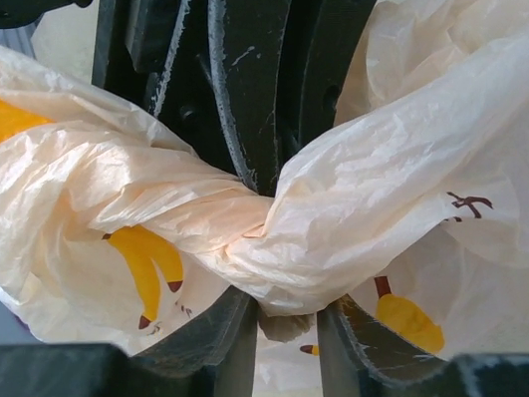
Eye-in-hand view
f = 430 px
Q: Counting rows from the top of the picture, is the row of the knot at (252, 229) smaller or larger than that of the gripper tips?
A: Smaller.
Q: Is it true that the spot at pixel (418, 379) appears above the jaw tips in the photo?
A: No.
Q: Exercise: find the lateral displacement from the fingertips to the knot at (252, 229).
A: Left: 0.9 cm.
